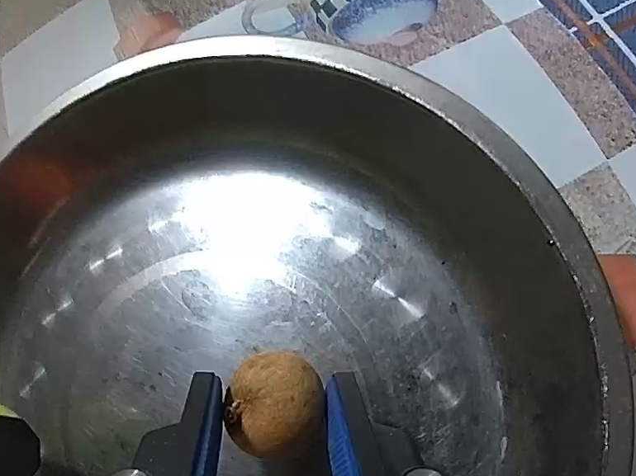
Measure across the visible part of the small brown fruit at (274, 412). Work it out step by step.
True size ≈ 2.6 cm
Edge pixels: (274, 352), (274, 456)
Size in the image = 456 - 352 = 104 px
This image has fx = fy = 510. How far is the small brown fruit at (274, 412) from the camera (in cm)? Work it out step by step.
Depth = focal length * true size / size in the image = 510 * 2.6 / 104 = 12.8 cm
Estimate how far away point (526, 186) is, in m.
0.110
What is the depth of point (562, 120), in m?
0.140
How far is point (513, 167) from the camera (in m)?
0.112
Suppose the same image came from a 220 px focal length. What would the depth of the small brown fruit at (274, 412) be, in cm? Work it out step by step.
Depth = focal length * true size / size in the image = 220 * 2.6 / 104 = 5.5 cm
